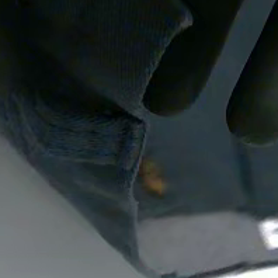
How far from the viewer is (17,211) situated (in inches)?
8.65

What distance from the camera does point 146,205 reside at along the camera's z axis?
275 mm

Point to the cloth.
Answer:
[82, 6]

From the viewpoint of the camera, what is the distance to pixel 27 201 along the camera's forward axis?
225 millimetres

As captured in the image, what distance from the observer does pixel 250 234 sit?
0.320m

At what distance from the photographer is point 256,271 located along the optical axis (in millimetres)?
305

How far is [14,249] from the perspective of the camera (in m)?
0.210

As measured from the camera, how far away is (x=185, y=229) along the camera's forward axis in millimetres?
285

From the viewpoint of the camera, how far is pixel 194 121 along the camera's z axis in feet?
1.122
